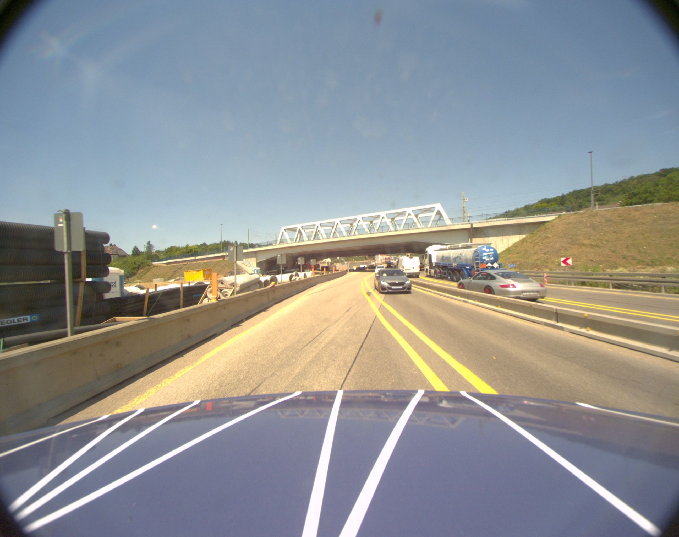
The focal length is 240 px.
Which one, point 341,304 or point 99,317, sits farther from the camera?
point 341,304

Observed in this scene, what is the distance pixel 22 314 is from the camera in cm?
534

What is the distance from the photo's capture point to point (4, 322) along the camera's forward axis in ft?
16.5

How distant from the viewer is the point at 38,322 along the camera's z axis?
5.44 metres

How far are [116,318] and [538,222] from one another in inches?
1835

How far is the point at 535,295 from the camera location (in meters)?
7.95

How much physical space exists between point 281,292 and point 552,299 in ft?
35.1

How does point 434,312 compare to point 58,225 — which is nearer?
point 58,225

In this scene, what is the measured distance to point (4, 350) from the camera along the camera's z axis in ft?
14.4

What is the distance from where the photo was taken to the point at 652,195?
62.8 metres

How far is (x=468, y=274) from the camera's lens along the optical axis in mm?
18128

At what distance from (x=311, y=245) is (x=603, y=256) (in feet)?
150

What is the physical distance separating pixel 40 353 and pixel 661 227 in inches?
1748

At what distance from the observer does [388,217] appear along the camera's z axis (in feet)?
210

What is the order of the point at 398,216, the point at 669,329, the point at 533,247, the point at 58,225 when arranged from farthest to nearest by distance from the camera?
the point at 398,216 > the point at 533,247 > the point at 669,329 > the point at 58,225

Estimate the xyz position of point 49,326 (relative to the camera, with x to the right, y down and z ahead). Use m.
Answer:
(-6.84, 1.29, 5.61)

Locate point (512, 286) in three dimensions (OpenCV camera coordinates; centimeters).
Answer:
(617, 57, 859)

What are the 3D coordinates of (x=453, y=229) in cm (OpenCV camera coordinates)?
(1924, -706, 4092)

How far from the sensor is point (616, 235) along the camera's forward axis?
25240 mm

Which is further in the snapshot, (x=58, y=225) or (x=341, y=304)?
(x=341, y=304)

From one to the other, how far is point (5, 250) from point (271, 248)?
2215 inches

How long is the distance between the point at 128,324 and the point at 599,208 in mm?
46841

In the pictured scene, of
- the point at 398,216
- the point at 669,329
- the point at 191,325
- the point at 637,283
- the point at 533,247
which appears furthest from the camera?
the point at 398,216
